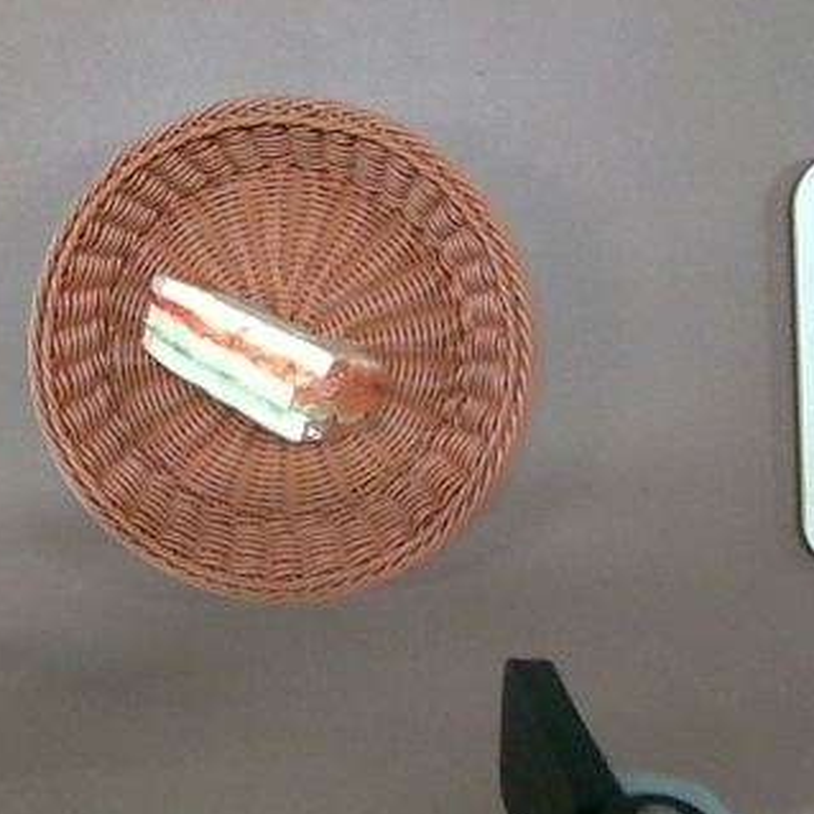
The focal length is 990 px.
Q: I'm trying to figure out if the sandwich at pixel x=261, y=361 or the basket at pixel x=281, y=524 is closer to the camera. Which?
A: The sandwich is in front.
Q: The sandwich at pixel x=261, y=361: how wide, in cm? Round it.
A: Maybe 5 centimetres.
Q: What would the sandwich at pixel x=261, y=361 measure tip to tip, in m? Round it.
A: Approximately 0.14 metres.
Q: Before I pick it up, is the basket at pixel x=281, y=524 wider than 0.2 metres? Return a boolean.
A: true
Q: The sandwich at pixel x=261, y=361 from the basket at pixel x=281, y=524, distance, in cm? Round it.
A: 14 centimetres
